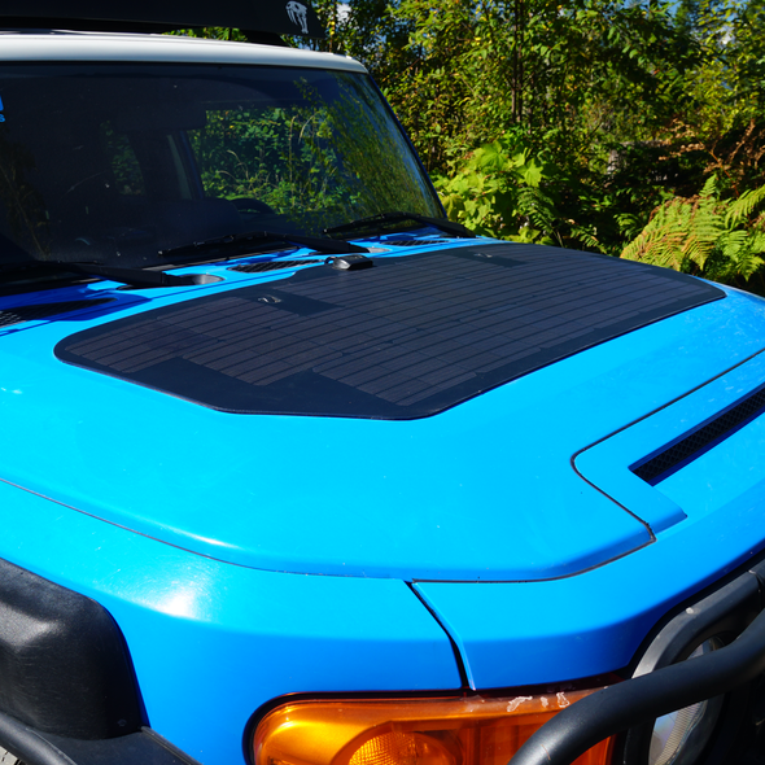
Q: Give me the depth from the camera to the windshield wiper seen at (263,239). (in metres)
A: 2.207
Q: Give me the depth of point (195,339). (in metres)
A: 1.757
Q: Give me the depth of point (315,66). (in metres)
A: 2.495
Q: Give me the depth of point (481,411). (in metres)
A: 1.580
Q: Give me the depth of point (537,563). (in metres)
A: 1.399
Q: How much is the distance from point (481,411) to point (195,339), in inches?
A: 17.8
